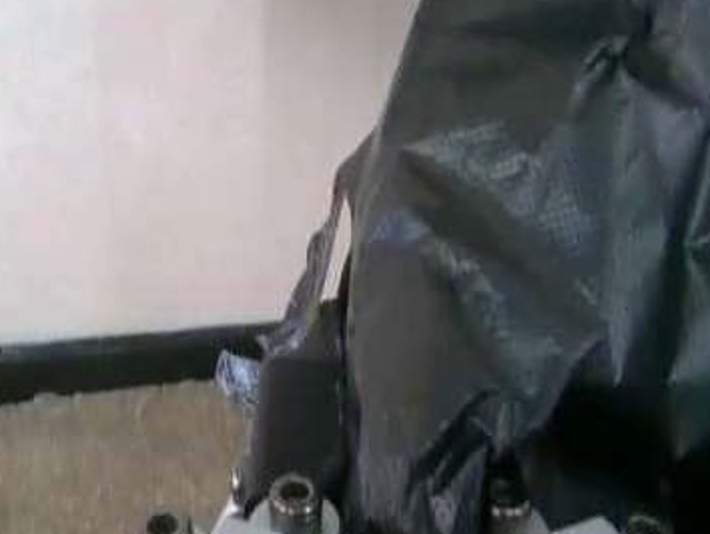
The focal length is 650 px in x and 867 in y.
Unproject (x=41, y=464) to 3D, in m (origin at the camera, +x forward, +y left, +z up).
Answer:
(0.513, 0.263, -0.123)

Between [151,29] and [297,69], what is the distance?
0.096 metres

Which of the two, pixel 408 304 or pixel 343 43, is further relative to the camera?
pixel 343 43

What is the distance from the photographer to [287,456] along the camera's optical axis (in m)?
0.102

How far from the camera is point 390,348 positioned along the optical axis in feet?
0.325

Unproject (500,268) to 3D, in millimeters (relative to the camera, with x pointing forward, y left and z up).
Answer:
(100, -22, 0)

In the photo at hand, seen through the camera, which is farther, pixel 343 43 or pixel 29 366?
pixel 29 366

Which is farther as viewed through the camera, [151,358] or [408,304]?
[151,358]

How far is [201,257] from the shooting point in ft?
1.674

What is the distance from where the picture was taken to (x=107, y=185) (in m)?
0.445

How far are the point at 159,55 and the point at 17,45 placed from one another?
8.2 cm

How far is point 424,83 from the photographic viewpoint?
0.112m

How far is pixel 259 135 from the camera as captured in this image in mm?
457

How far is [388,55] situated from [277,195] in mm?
113

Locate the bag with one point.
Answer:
[568, 199]

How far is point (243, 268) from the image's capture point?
0.529m

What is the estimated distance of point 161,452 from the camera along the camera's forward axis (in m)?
0.544

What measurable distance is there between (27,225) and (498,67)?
16.56 inches
